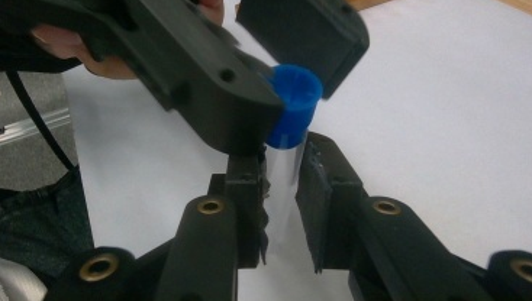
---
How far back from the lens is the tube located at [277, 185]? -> Its depth is about 9.7 centimeters.
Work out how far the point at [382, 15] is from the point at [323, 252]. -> About 37.1 centimeters.
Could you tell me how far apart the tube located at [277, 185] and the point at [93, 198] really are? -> Best guess: 18.8 centimeters.
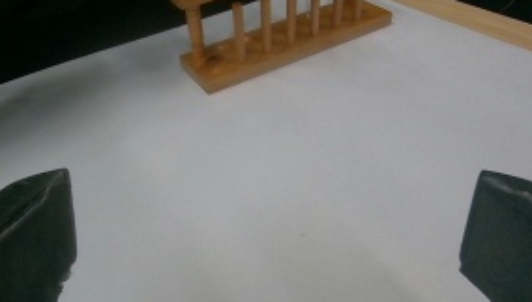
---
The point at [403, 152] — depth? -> The camera is 32.3 centimeters from the point at [403, 152].
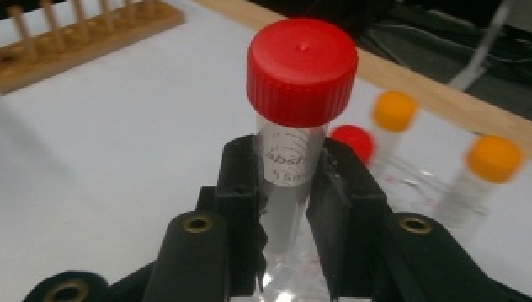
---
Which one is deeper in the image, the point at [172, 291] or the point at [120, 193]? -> The point at [120, 193], it's more distant.
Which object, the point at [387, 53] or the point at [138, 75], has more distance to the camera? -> The point at [387, 53] sits farther back.
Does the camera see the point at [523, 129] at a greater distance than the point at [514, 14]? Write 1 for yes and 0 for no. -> 0
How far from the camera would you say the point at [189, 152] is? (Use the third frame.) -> It's about 31.7 centimeters away.
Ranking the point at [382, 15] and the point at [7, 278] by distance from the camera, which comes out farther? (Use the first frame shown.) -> The point at [382, 15], by depth.
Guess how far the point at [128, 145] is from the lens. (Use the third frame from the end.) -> 26.0 centimeters or so.
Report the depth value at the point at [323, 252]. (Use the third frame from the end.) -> 8.4 centimeters or so.
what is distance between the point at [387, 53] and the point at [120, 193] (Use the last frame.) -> I'd say 161.7 centimeters.
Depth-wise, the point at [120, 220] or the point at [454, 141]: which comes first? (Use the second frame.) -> The point at [120, 220] is the nearer one.
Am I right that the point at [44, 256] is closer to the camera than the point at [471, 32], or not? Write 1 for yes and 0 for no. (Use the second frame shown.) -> 1
